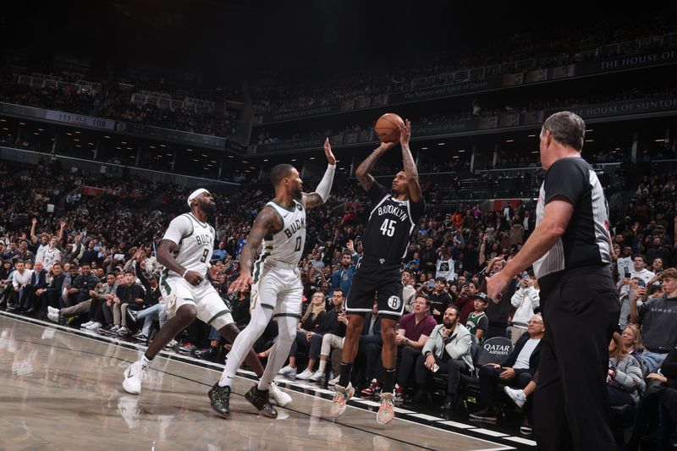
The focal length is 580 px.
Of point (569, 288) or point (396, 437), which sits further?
point (396, 437)

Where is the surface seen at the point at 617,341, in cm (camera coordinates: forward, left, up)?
(591, -282, -117)

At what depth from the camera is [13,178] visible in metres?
33.9

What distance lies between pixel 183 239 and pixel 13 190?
30.5 meters

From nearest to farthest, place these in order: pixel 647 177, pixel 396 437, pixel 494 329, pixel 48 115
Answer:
pixel 396 437 → pixel 494 329 → pixel 647 177 → pixel 48 115

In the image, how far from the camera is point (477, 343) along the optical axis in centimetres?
745

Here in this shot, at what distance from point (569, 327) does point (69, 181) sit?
3780 centimetres

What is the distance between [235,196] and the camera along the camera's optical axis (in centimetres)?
3569

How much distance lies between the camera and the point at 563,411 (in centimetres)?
266

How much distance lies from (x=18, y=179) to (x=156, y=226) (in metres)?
11.9

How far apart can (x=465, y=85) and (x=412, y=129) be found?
3585 millimetres

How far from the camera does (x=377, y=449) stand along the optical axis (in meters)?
3.97

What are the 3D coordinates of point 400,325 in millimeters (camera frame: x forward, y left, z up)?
(8055, -857, -1375)

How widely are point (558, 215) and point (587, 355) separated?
61 cm

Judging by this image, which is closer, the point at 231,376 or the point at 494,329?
the point at 231,376

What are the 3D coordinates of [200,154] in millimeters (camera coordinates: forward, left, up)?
(42469, 9985, 5162)

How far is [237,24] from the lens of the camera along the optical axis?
1850 inches

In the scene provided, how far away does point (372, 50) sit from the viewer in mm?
42500

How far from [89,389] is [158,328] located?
602cm

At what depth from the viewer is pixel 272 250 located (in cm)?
496

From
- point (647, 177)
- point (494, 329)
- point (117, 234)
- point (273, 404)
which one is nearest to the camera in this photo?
point (273, 404)

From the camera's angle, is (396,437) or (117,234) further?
(117,234)

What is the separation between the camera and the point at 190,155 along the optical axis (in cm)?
4319
